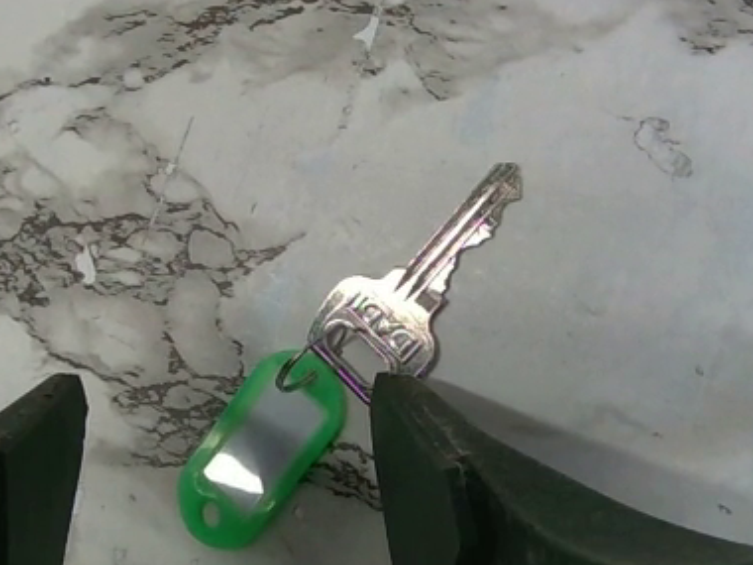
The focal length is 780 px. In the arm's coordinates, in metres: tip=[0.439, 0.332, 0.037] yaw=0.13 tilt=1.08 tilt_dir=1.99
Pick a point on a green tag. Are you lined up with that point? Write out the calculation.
Green tag: at (270, 437)
Going straight down, the gripper lands at: (268, 389)
Error right in the picture ≈ 0.001 m
Error up in the picture ≈ -0.010 m
Picture right, in the arm's axes = (cos(yaw), sin(yaw)) = (cos(0.13), sin(0.13)) = (0.992, 0.130)
Picture up, in the arm's axes = (-sin(yaw), cos(yaw)) = (-0.130, 0.992)
Move = error right × picture right + error up × picture up = 0.001 × (0.992, 0.130) + (-0.010) × (-0.130, 0.992) = (0.002, -0.010) m
Target = tip + move = (0.439, 0.332) + (0.002, -0.010) = (0.441, 0.322) m
Distance to move = √(0.002² + (-0.010)²) = 0.010 m
Lined up (within 0.02 m)? 0.010 < 0.02, so yes
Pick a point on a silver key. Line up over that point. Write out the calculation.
Silver key: at (389, 310)
Going straight down, the gripper lands at: (268, 389)
Error right in the picture ≈ 0.027 m
Error up in the picture ≈ 0.015 m
Picture right, in the arm's axes = (cos(yaw), sin(yaw)) = (cos(0.13), sin(0.13)) = (0.992, 0.130)
Picture up, in the arm's axes = (-sin(yaw), cos(yaw)) = (-0.130, 0.992)
Move = error right × picture right + error up × picture up = 0.027 × (0.992, 0.130) + 0.015 × (-0.130, 0.992) = (0.025, 0.018) m
Target = tip + move = (0.439, 0.332) + (0.025, 0.018) = (0.464, 0.350) m
Distance to move = √(0.025² + 0.018²) = 0.031 m
Lined up before the move (within 0.02 m)? 0.031 ≥ 0.02, so no
